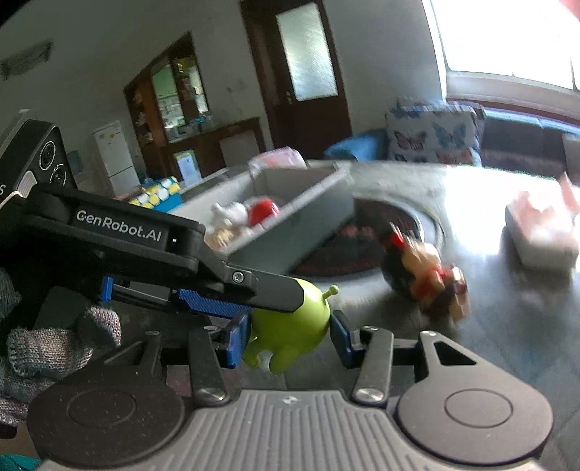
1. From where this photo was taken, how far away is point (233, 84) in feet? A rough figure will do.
8
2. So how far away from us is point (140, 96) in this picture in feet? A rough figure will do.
11
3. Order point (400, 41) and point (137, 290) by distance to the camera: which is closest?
point (137, 290)
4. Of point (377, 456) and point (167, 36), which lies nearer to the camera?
point (377, 456)
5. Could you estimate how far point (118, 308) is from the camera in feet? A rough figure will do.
1
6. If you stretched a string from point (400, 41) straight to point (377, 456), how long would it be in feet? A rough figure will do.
7
